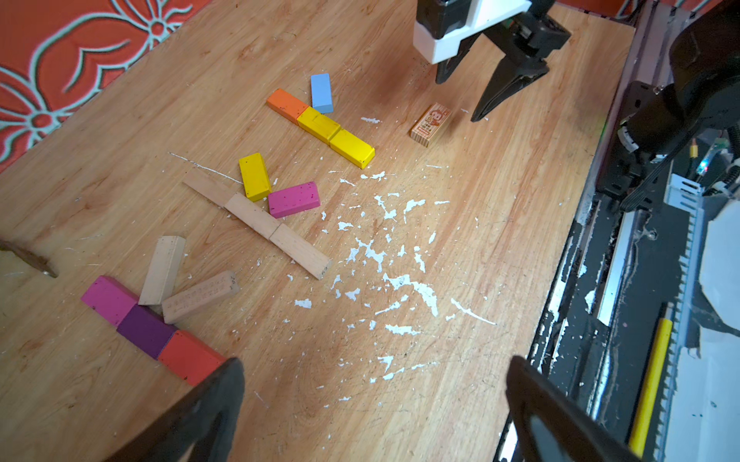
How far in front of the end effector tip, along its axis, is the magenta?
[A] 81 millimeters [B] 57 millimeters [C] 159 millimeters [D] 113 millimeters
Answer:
[C]
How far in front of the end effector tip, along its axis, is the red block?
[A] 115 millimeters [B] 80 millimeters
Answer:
[A]
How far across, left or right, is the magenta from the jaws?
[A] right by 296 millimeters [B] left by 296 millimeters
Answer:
[B]
